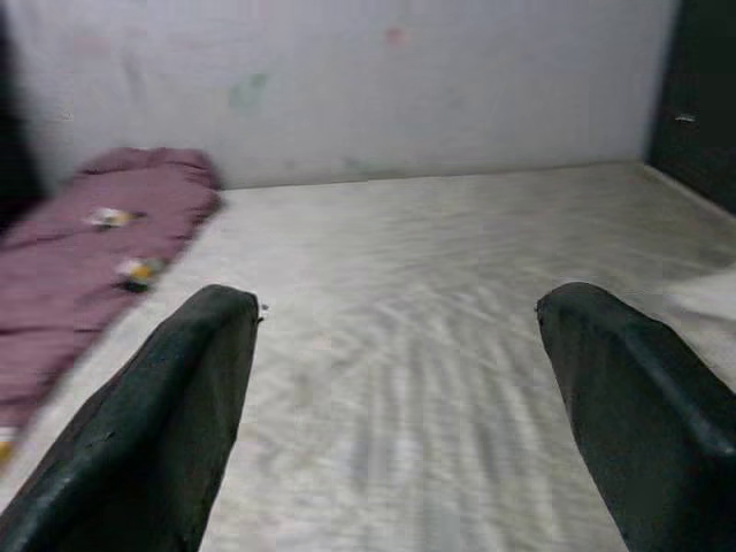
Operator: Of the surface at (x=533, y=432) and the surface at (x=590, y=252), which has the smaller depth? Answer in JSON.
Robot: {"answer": "surface at (x=533, y=432)"}
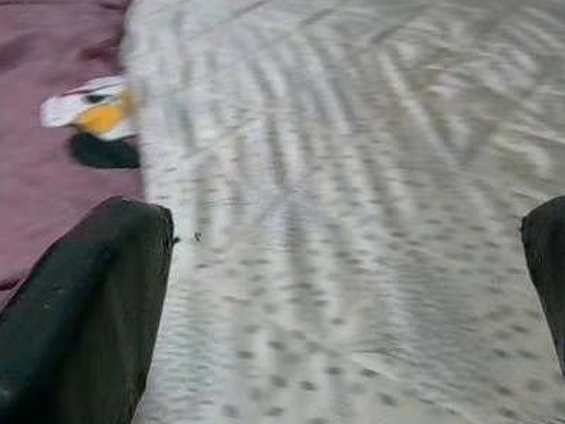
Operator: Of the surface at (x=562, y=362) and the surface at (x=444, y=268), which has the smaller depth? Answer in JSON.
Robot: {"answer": "surface at (x=562, y=362)"}
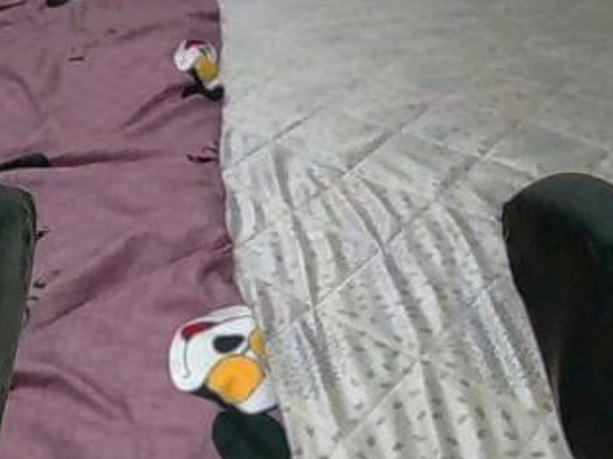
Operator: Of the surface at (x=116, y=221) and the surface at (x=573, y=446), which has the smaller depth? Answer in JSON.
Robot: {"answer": "surface at (x=573, y=446)"}
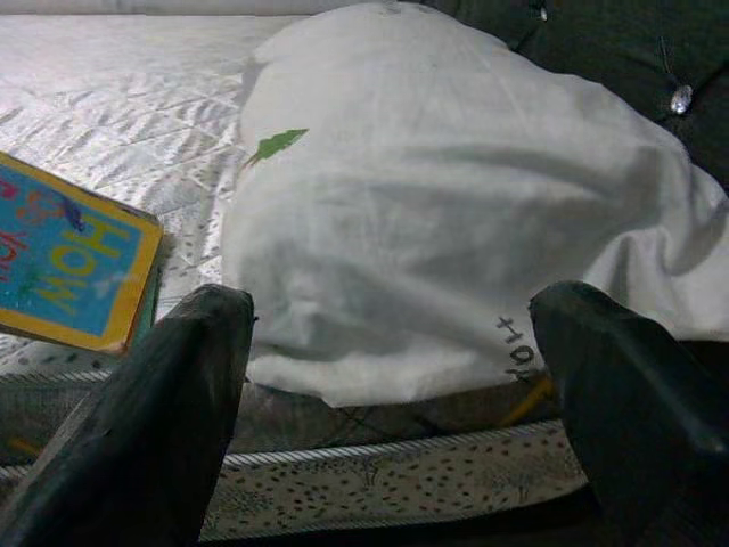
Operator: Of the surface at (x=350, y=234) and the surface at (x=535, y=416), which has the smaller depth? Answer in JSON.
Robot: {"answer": "surface at (x=350, y=234)"}
